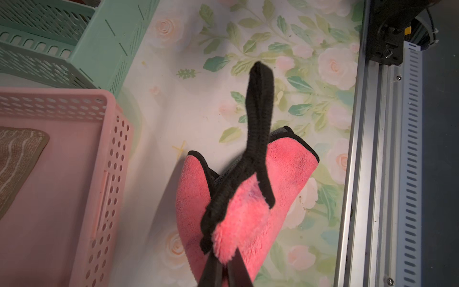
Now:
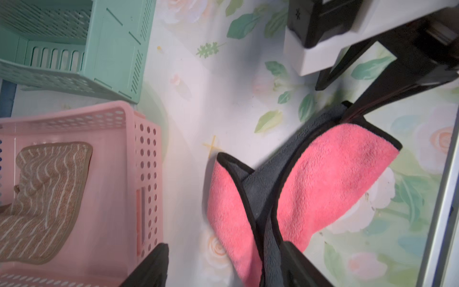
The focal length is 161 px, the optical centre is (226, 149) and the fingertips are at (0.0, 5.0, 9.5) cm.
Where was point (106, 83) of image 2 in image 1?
[89, 76]
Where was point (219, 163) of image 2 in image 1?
[192, 155]
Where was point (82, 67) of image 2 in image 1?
[70, 56]
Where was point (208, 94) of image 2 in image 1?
[183, 107]
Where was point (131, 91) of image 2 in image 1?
[110, 90]
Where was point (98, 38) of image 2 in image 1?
[92, 38]
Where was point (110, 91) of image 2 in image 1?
[90, 84]
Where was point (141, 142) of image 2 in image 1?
[115, 131]
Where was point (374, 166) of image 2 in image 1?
[304, 169]
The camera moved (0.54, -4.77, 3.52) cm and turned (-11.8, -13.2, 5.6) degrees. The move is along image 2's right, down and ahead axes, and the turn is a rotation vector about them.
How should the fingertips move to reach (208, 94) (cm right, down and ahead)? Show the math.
Same point in image 1: (183, 107)
Lens distortion: small
With the camera's turn undone = (183, 107) rotated by (11.8, 13.2, -5.6) degrees = (214, 74)
Shift in y = 74 − 94 = -20 px
Pixels from centre = 74 − 149 = -75 px
Depth = (focal length × move down − pixels from centre × move ahead) ÷ shift = (161 × (-4.77) − (-75) × 3.52) ÷ (-20) = (-767.97 − (-264)) ÷ (-20) = -503.97 ÷ (-20) = 25.2 cm
Right of the camera ≈ -2.7 cm
Down from the camera ≈ -8.0 cm
Offset = (right, down, depth) − fingertips = (-2.7, -8.0, 25.2) − (0.0, 5.0, 9.5) = (-2.7, -13.0, 15.7) cm
Would closing now pinch that exact spot? no
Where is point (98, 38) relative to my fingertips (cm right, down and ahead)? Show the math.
Same point in image 1: (92, 38)
Lens distortion: small, but non-square pixels can throw off triangulation
Estimated depth ≈ 18.2 cm
Right of the camera ≈ -14.4 cm
Down from the camera ≈ -11.8 cm
Offset = (right, down, depth) − fingertips = (-14.4, -11.8, 18.2) − (0.0, 5.0, 9.5) = (-14.4, -16.8, 8.7) cm
Would closing now pinch that exact spot? no
